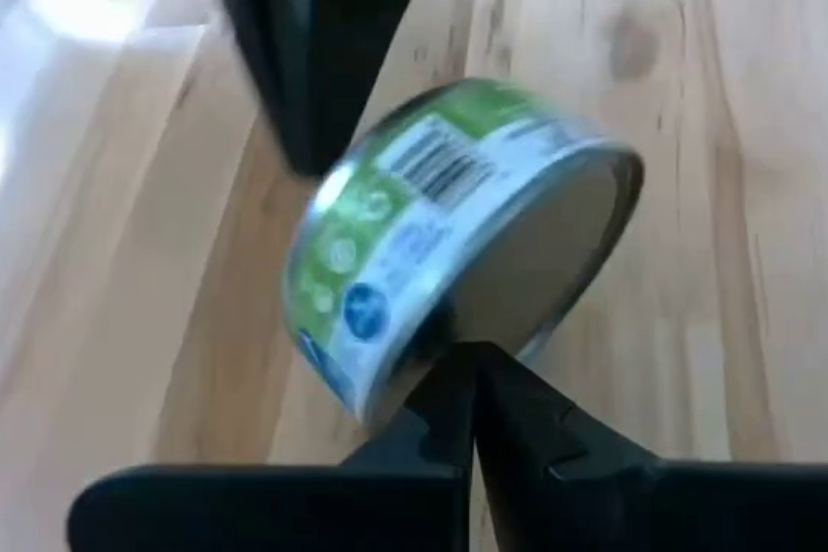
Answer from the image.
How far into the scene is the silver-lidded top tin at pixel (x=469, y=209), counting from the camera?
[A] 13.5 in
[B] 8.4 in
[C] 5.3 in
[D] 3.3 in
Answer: [D]
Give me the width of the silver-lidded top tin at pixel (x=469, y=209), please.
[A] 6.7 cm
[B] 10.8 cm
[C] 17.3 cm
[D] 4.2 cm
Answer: [A]
